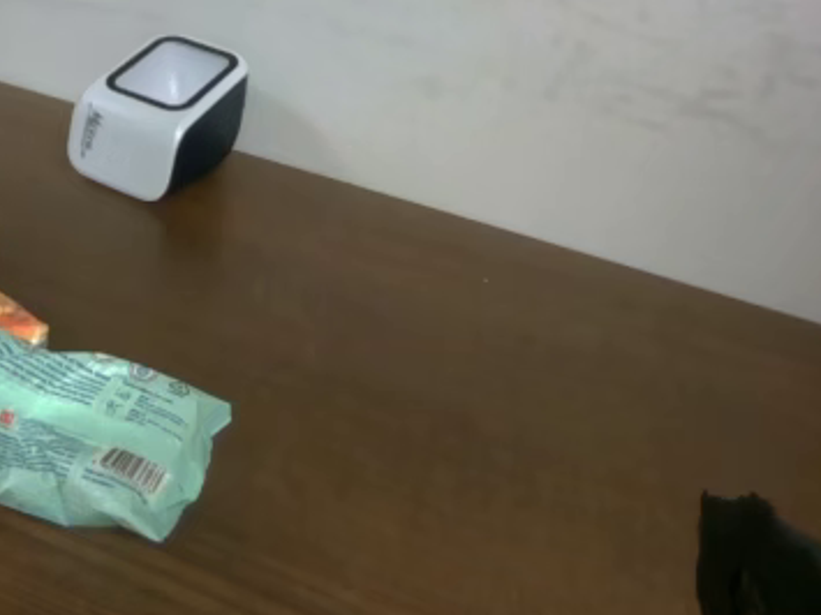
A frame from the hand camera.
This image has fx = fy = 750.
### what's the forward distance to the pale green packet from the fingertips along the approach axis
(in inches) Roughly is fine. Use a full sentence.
Depth-wise, along the approach, the pale green packet lies in front of the fingers by 6 in.

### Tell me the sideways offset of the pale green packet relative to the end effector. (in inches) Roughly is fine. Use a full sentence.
With respect to the gripper tips, the lateral displacement of the pale green packet is 4 in to the left.

